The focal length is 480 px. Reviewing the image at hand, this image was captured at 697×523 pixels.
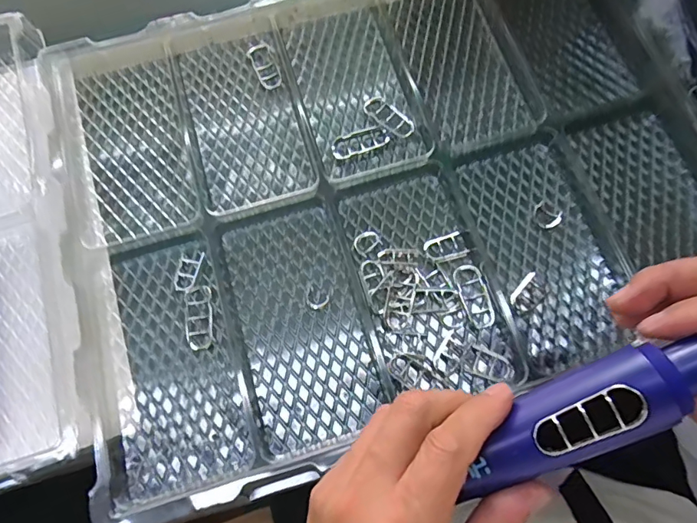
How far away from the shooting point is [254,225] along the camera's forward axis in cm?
41.8

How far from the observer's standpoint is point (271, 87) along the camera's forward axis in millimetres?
463

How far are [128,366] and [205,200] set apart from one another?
0.153m

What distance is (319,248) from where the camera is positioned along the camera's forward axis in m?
0.409

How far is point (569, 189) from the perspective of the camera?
41.7 cm

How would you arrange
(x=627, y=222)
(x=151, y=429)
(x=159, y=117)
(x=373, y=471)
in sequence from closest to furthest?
(x=373, y=471) < (x=151, y=429) < (x=627, y=222) < (x=159, y=117)

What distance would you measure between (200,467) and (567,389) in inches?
10.54

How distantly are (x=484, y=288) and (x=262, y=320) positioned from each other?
0.600ft

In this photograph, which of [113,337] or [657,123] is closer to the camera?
[113,337]

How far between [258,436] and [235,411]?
27mm

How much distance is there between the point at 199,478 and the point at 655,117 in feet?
1.617

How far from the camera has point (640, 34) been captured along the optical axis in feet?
1.459

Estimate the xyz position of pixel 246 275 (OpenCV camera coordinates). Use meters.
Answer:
(-0.086, 0.012, 0.403)

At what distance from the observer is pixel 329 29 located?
0.487m

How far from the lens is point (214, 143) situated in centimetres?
44.7

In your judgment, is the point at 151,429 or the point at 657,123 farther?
the point at 657,123

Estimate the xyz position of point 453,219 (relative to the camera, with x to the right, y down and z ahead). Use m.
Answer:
(0.091, -0.036, 0.413)

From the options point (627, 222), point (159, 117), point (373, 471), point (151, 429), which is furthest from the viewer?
point (159, 117)

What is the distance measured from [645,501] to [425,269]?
0.316 m

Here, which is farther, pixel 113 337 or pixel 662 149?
pixel 662 149

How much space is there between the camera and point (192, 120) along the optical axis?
45.5 centimetres

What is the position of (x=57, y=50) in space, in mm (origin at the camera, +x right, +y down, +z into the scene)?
(-280, -202, 459)

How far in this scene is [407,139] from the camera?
1.441ft
